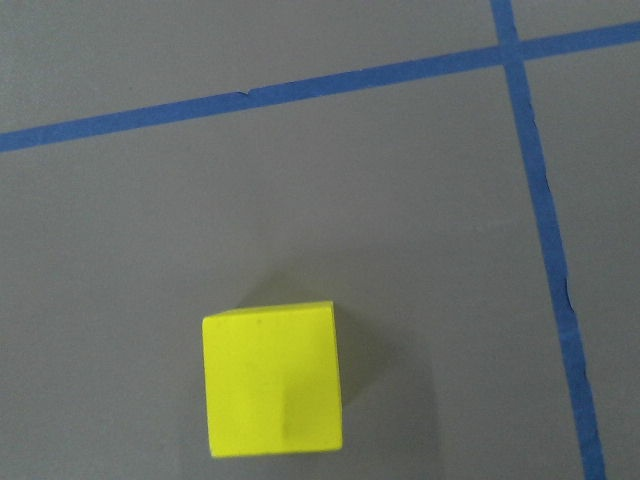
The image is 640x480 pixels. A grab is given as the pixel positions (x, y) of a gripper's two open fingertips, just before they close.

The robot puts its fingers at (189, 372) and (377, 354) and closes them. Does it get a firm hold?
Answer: Yes

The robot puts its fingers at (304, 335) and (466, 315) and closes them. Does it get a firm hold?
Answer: No

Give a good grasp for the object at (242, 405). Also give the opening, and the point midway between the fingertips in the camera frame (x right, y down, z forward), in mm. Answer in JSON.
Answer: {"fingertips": [[200, 373], [366, 360]], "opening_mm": 73, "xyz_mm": [-16, 55, 203]}

